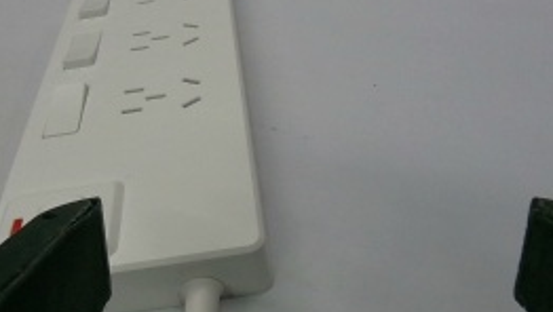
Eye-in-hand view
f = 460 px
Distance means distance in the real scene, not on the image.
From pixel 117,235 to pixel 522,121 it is 16.3 cm.
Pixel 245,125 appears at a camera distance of 16.7 cm.
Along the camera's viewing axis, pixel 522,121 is 19.1 cm out.
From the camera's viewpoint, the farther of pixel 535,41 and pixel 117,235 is pixel 535,41.
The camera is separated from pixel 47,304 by 6.9 cm.
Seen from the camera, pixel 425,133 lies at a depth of 19.0 cm.
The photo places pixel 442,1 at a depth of 26.3 cm.
